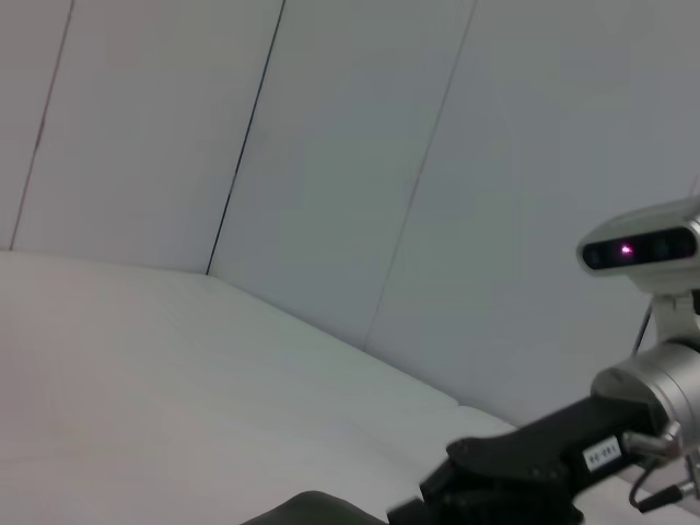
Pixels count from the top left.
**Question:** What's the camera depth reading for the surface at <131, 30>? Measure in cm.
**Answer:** Roughly 102.3cm

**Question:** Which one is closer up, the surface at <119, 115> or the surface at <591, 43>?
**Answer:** The surface at <591, 43>

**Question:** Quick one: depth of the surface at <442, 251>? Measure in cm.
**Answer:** Roughly 100.7cm

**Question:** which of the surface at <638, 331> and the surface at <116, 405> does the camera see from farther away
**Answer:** The surface at <638, 331>

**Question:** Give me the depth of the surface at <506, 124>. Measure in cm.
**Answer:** Roughly 96.3cm

